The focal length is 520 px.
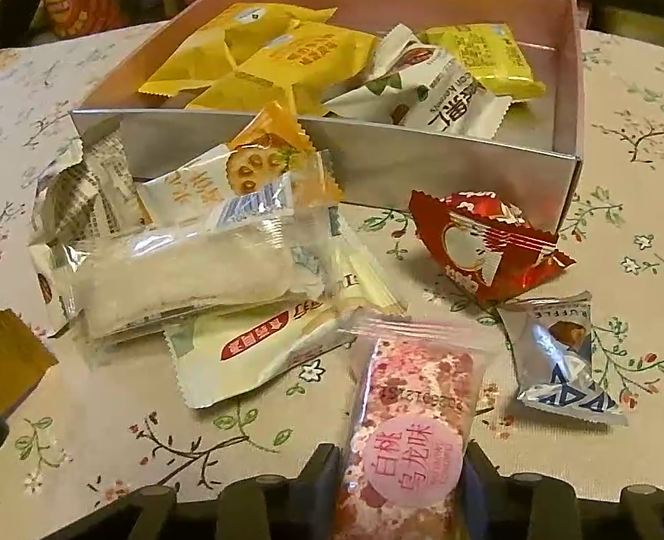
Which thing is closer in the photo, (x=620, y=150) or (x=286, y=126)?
(x=286, y=126)

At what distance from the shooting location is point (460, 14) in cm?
33.0

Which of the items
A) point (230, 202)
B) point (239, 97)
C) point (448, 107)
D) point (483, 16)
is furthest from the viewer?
point (483, 16)

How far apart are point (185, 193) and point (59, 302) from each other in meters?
0.078

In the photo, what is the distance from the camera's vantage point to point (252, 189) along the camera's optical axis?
19.8cm

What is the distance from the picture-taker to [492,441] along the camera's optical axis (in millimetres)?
161

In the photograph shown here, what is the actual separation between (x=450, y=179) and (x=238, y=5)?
0.203m

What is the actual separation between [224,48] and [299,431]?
212 millimetres

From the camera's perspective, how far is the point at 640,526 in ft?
0.209

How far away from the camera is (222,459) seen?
0.550 feet

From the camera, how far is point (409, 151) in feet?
0.665

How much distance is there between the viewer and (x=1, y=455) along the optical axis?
0.181 meters

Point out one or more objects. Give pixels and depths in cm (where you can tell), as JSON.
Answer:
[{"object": "pink-speckled snack bar", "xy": [402, 463], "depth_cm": 12.3}, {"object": "red packet", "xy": [486, 250], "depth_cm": 16.8}, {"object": "pink box", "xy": [570, 88]}]

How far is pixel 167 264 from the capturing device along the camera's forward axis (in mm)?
180

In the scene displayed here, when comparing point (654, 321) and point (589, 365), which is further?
point (654, 321)

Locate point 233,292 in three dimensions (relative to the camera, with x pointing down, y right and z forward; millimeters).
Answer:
(7, -34, 177)

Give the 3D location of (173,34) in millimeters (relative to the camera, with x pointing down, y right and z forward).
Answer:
(-157, -107, 312)

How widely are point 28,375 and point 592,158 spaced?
290mm
